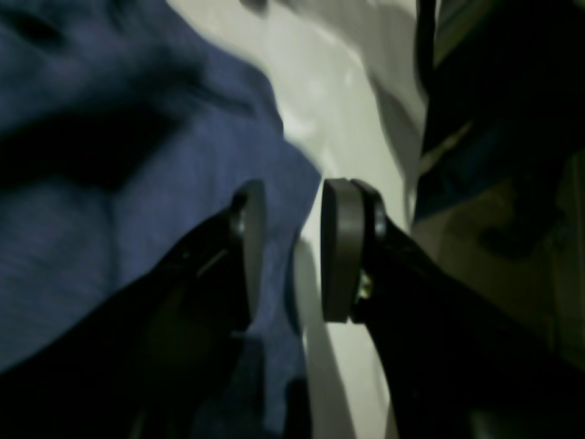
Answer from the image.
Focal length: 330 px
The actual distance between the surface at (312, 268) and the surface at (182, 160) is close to 7.8 cm.
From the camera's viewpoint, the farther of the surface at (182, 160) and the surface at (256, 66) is the surface at (256, 66).
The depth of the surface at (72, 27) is 14.5 cm.
